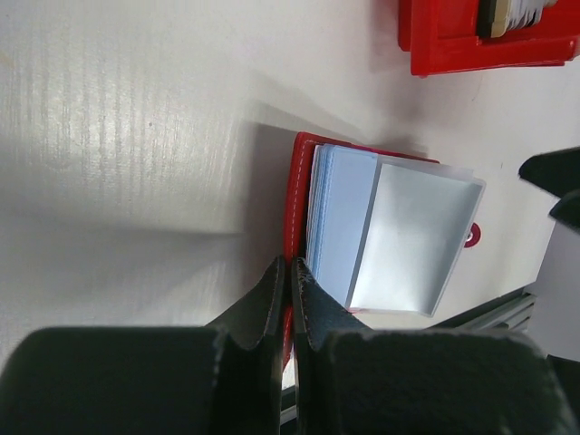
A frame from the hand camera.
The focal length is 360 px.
Out of the card holder located at (399, 236) and pixel (97, 32), closest to the camera is pixel (97, 32).
Relative to pixel (138, 230), pixel (529, 335) is further back by 23.4 inches.
From where the picture was taken, pixel (190, 53) is about 4.5 inches away.
The estimated depth of pixel (523, 111) from the camera is 13.8 inches.
The camera's distance to pixel (551, 109) comes out to 16.2 inches.
The camera sees pixel (91, 45) at a depth of 3.8 inches.
